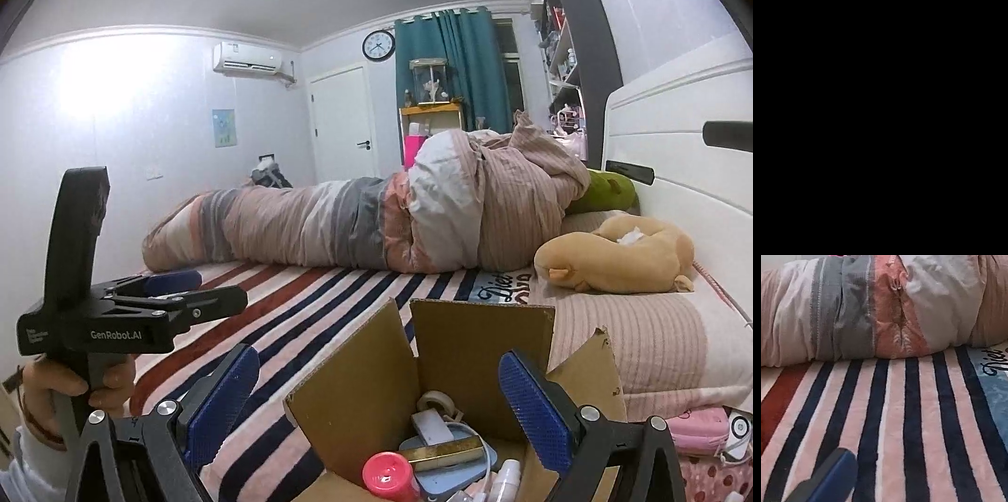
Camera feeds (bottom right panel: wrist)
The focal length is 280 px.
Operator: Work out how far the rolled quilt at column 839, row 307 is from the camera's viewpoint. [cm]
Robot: about 62.0 cm
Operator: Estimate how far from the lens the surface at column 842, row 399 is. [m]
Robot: about 0.570 m
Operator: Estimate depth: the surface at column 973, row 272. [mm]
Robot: about 547 mm
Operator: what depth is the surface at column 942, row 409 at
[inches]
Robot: about 20.0 in
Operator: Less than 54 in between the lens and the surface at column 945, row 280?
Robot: yes
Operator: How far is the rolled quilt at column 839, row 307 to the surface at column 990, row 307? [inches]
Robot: about 13.9 in
